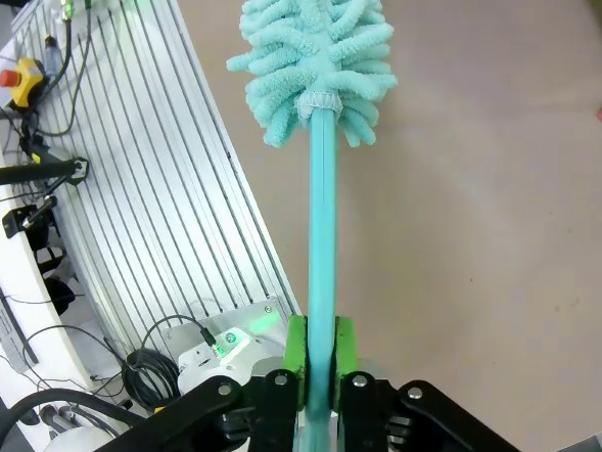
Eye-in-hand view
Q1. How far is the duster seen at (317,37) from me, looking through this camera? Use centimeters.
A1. roughly 15.1 centimeters

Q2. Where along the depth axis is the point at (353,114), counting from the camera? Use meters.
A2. roughly 0.161 meters

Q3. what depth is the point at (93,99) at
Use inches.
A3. roughly 22.5 inches

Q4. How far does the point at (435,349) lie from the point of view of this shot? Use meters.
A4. roughly 0.352 meters

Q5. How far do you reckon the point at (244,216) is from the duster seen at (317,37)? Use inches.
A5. roughly 15.8 inches

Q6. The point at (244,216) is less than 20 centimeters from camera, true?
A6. no

